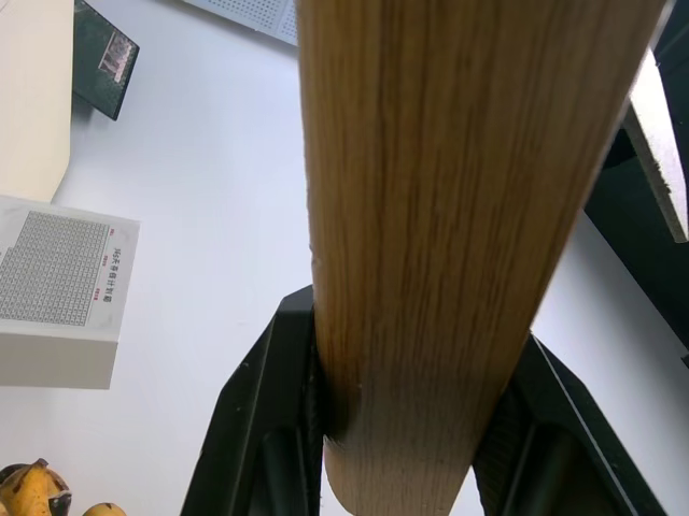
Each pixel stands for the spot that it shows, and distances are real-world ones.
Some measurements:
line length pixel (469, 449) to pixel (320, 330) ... 0.036 m.
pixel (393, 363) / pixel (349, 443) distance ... 0.024 m.
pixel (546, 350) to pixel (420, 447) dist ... 0.027 m.
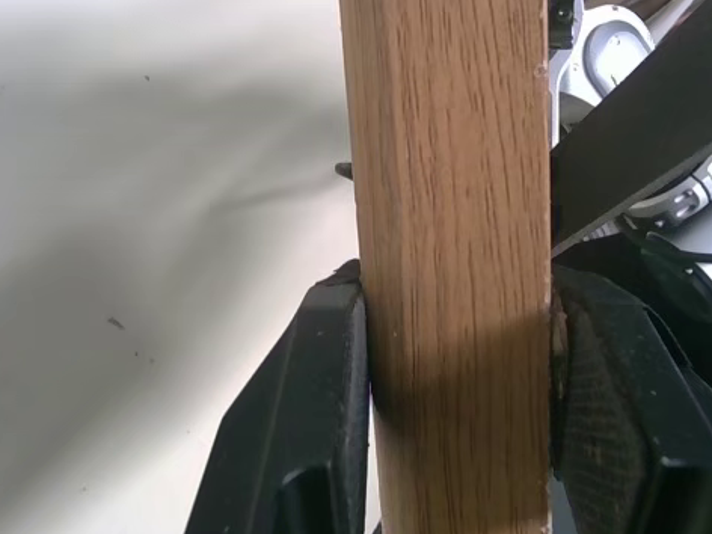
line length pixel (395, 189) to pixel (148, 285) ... 0.201 m.
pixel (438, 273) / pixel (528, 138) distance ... 0.023 m.
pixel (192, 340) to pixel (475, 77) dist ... 0.214 m.
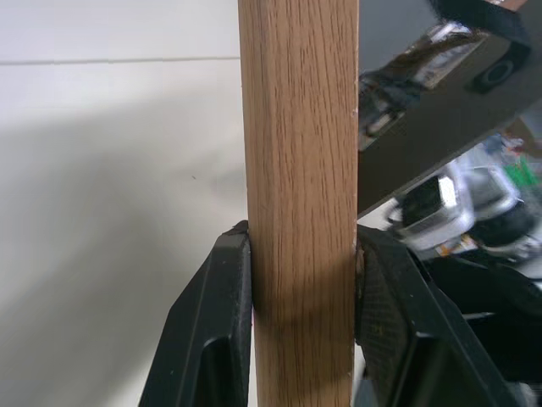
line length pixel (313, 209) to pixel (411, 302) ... 0.030 m.
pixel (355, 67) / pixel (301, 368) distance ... 0.079 m.
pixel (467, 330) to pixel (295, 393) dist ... 0.050 m.
